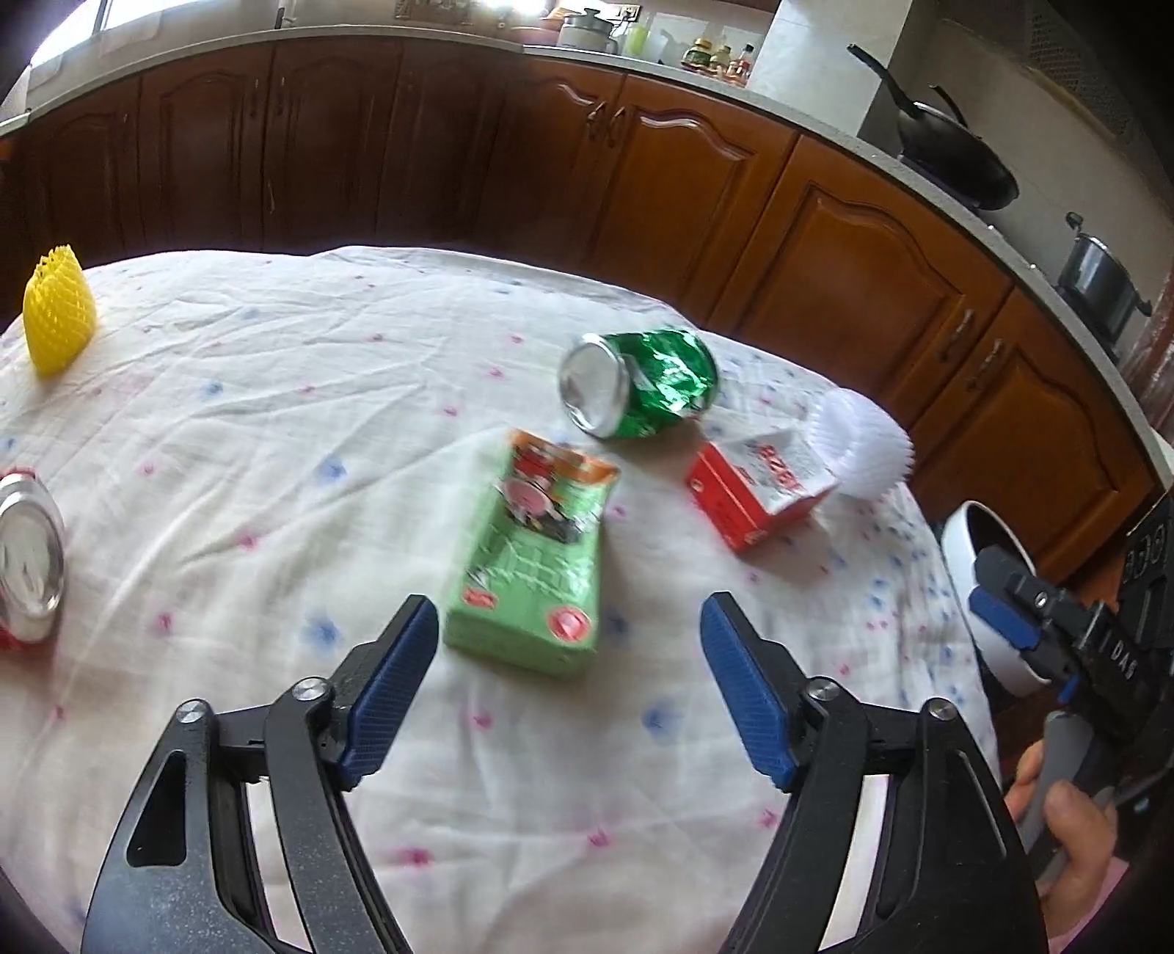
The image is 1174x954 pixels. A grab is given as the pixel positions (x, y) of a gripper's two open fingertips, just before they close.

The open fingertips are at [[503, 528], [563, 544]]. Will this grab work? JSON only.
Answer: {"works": false, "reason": "too_narrow"}

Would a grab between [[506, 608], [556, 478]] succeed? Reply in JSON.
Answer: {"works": false, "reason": "finger_hits_object"}

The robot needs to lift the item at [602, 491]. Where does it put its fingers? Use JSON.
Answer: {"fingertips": [[442, 531], [610, 580]]}

